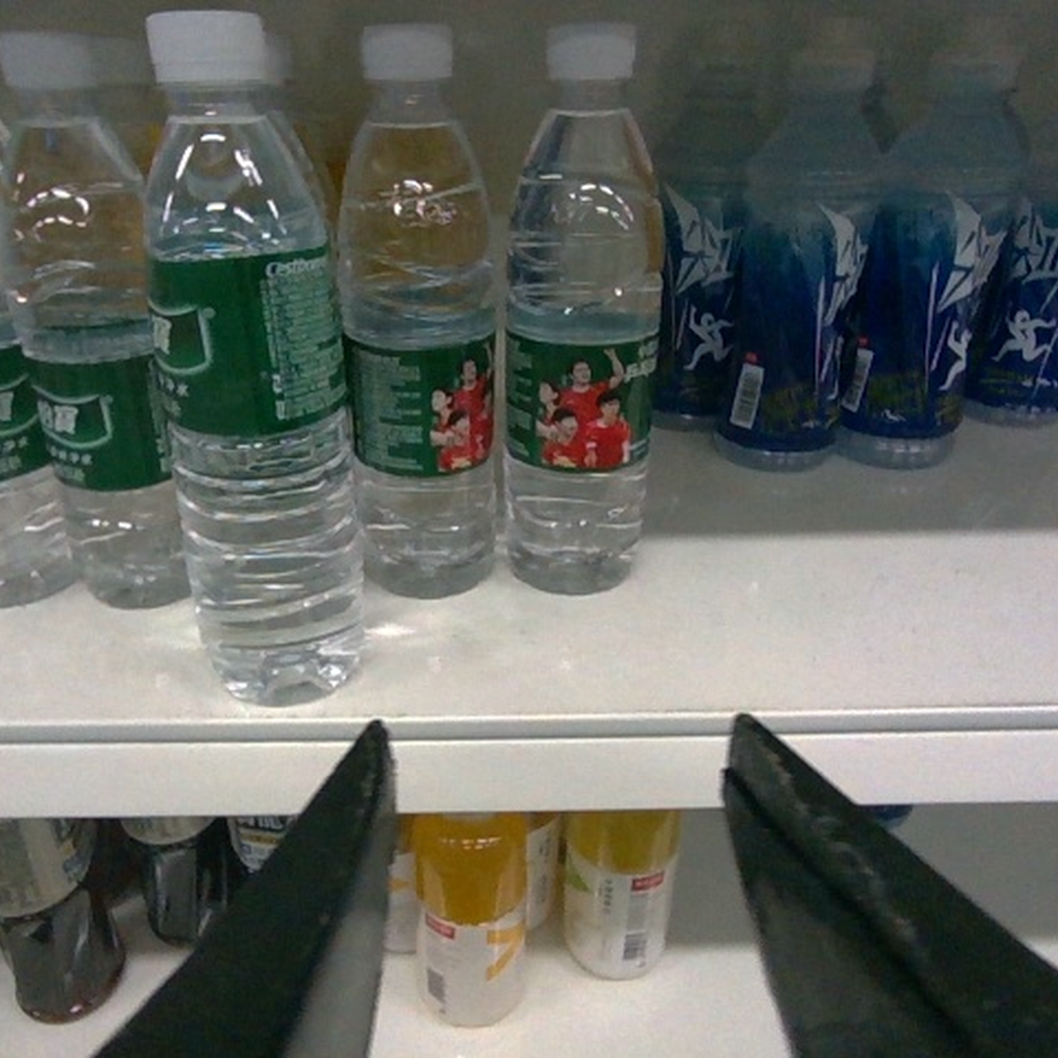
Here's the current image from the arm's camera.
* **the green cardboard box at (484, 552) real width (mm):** Not found.
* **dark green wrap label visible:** Yes.
